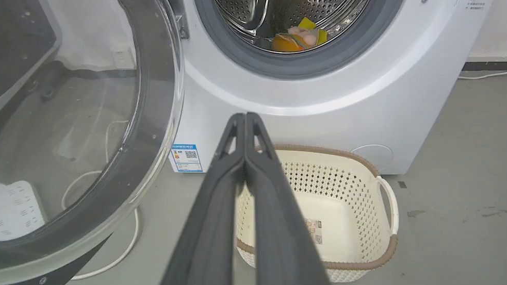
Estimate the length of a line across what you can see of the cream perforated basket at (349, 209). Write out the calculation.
Physical size ≈ 24.7 cm
Edges: (325, 148), (374, 268)
Size in pixels = √((374 − 325)² + (268 − 148)²) = 130 px
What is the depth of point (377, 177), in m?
0.50
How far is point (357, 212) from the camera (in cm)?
57.3
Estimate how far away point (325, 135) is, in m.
0.57
